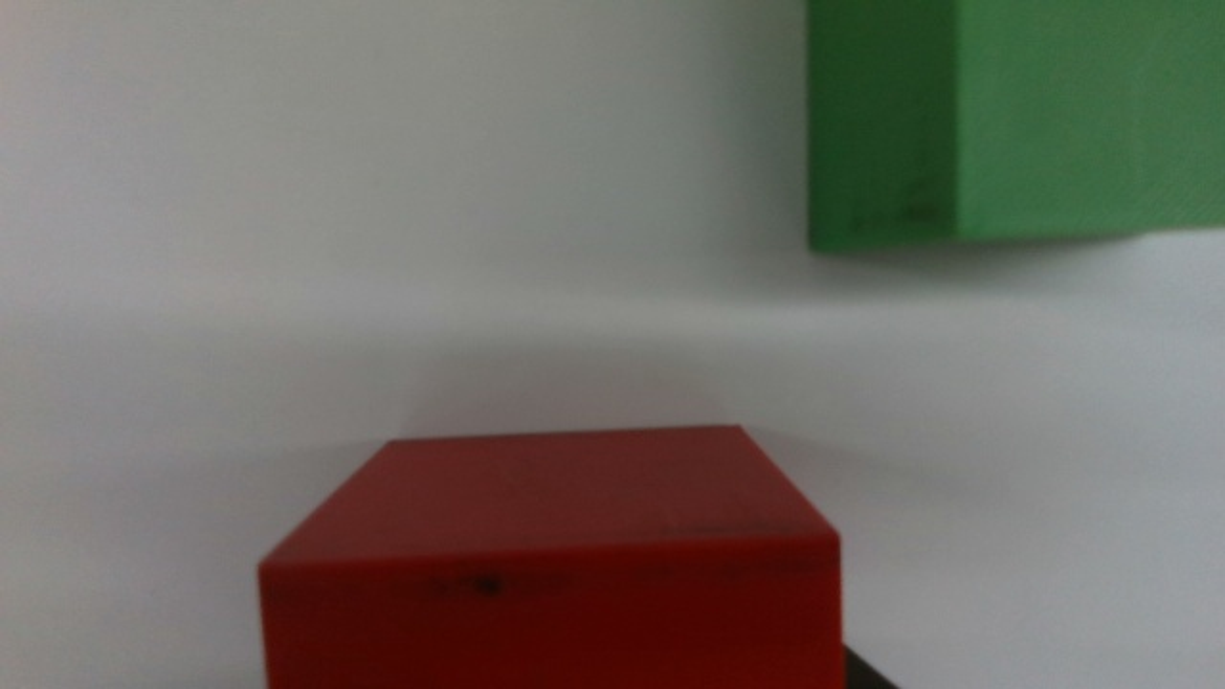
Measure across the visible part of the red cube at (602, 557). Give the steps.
Real span ≈ 5.5 cm
Edges: (265, 557), (839, 557)
Apparent span = 839 − 265 = 574 px
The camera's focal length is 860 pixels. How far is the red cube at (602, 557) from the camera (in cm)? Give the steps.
Distance from the camera = focal length × real span ÷ apparent span = 860 × 5.5 ÷ 574 = 8.2 cm
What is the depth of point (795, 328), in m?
0.132
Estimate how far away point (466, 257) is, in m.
0.131
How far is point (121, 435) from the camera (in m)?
0.136
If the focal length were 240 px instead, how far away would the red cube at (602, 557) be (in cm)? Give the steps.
Distance from the camera = focal length × real span ÷ apparent span = 240 × 5.5 ÷ 574 = 2.3 cm
